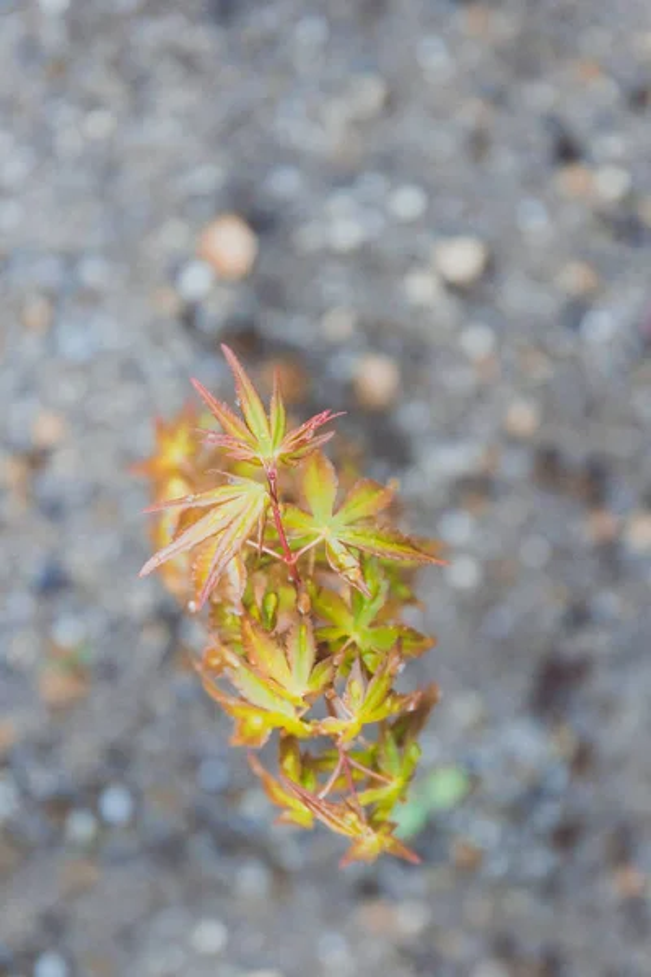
In real life, the red-tinged leaf at pixel (353,829) is about 4.0 centimeters long.
A gripper closing on the reddish stem at pixel (282,528) needs an opening of about 0.2 centimeters.
The young maple plant appears at a camera distance of 41.5 centimeters.
